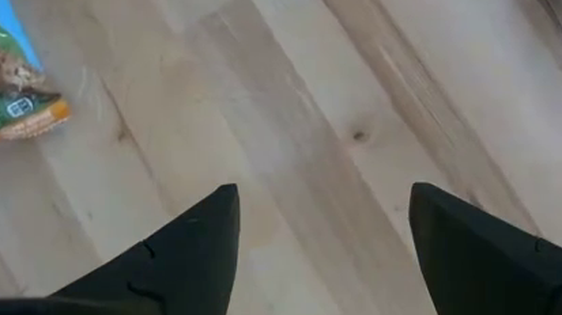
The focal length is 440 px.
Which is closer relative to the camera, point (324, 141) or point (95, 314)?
point (95, 314)

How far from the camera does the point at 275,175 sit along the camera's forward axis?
0.223m

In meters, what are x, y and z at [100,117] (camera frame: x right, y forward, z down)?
(-0.094, 0.231, -0.021)

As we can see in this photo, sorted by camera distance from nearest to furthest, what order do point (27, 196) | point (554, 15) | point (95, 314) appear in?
point (95, 314)
point (554, 15)
point (27, 196)

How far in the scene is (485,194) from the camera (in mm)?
214

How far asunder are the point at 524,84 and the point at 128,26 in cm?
20.4

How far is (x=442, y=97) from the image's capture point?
0.216 m

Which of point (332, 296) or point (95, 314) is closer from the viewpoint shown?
point (95, 314)

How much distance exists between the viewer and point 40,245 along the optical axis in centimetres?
23.2

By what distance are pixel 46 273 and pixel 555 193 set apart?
25.7 cm

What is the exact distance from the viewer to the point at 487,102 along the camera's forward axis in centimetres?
21.4

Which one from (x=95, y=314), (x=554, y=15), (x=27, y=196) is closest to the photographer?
(x=95, y=314)

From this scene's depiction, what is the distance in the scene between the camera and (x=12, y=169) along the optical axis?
0.768ft

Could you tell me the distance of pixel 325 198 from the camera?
22.0 cm

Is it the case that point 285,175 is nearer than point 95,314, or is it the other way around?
point 95,314

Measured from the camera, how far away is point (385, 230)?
217mm

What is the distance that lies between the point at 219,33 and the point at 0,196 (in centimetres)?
14.2

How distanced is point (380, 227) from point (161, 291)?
0.170 meters

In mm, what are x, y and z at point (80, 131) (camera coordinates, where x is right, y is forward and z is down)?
(-104, 231, -14)

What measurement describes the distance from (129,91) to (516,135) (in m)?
0.196

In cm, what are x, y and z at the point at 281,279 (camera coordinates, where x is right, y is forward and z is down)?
(0.0, 22.1, 6.0)

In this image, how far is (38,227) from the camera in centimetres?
23.2

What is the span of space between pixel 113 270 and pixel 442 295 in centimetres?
6.2
